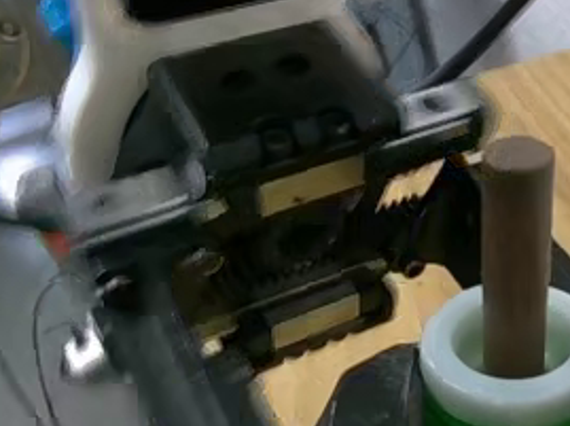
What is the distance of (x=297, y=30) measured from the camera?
0.522 feet

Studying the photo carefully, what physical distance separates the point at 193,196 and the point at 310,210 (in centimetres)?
2.2

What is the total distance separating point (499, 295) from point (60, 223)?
0.261 feet

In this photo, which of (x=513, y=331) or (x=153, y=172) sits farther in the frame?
(x=153, y=172)

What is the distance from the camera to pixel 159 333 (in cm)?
12.6

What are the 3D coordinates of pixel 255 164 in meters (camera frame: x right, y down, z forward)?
(-0.004, -0.008, 0.135)

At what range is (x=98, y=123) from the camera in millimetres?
163

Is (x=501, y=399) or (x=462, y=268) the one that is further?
(x=462, y=268)

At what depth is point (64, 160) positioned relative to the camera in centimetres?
17.6

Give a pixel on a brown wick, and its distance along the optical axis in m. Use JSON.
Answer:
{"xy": [511, 255], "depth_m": 0.082}

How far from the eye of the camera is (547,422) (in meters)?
0.084

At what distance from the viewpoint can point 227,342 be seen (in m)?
0.157

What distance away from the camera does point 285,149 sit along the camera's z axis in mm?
137

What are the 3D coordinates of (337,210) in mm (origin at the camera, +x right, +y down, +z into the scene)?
(10, 0, 153)

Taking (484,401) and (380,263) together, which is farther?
(380,263)

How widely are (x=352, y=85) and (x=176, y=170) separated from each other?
0.033 meters

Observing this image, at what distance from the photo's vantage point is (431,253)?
165 millimetres
